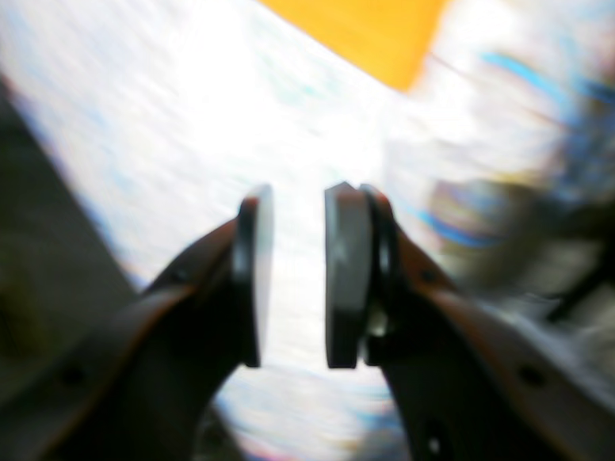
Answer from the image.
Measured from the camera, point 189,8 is 36cm away.
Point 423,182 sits 23cm from the camera.
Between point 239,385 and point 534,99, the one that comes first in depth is point 534,99.
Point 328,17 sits 25cm from the camera.
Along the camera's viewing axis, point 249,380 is 43cm out.
